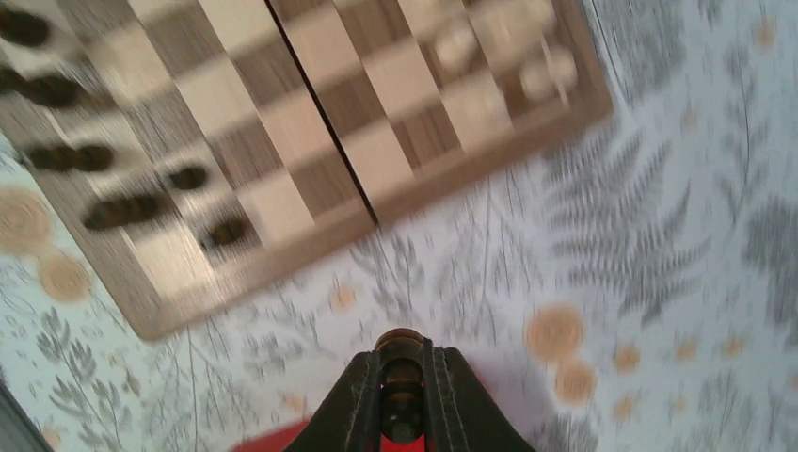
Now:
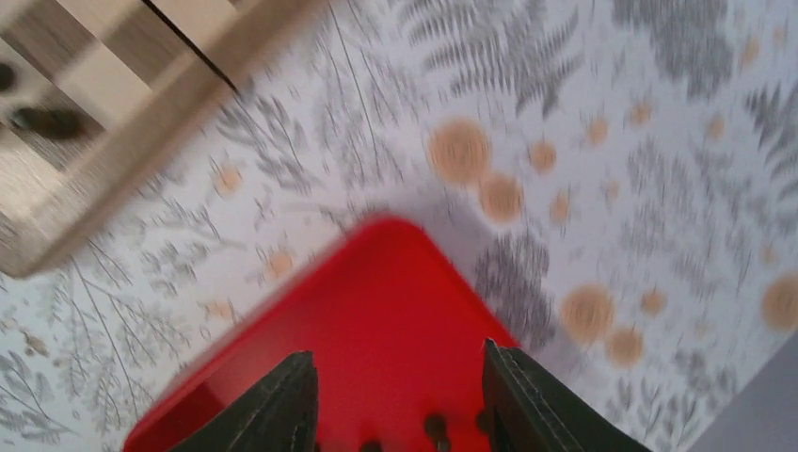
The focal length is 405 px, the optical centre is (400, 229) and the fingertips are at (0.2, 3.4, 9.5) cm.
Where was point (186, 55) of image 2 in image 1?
[355, 201]
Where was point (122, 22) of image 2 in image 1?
[312, 161]
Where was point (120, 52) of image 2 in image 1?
[301, 185]
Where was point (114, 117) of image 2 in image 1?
[274, 236]
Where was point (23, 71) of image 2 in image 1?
[215, 178]
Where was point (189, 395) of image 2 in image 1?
out of view
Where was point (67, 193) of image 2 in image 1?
[212, 287]
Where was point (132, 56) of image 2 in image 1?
[309, 191]
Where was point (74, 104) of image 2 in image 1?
[245, 216]
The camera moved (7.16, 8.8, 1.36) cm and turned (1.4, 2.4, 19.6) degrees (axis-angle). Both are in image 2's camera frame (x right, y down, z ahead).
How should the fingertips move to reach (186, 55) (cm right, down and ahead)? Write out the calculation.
In image 1: (355, 201)
Lens distortion: small
Corrected for the turn = (355, 201) rotated by (-1.4, -2.4, -19.6) degrees = (333, 230)
Parallax in y = 230 - 55 = 175 px
Pixels from centre = 230 - 229 = 1 px
Depth = (focal length × move down - pixels from centre × move ahead) / parallax = (405 × 8.8 - 1 × 1.36) / 175 = (3564 - 1.36) / 175 = 3562.64 / 175 = 20.4 cm
Right of the camera ≈ -11.0 cm
Down from the camera ≈ -8.8 cm
Offset = (right, down, depth) - fingertips = (-11.0, -8.8, 20.4) - (0.2, 3.4, 9.5) = (-11.2, -12.2, 10.9) cm
Would closing now pinch that exact spot? no
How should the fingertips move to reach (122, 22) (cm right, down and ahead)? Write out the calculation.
In image 1: (312, 161)
Lens distortion: small
Corrected for the turn = (312, 161) rotated by (-1.4, -2.4, -19.6) degrees = (278, 207)
Parallax in y = 207 - 22 = 185 px
Pixels from centre = 207 - 229 = -22 px
Depth = (focal length × move down - pixels from centre × move ahead) / parallax = (405 × 8.8 - (-22) × 1.36) / 185 = (3564 - (-29.92)) / 185 = 3593.92 / 185 = 19.4 cm
Right of the camera ≈ -13.5 cm
Down from the camera ≈ -10.1 cm
Offset = (right, down, depth) - fingertips = (-13.5, -10.1, 19.4) - (0.2, 3.4, 9.5) = (-13.7, -13.5, 9.9) cm
Would closing now pinch that exact spot? no
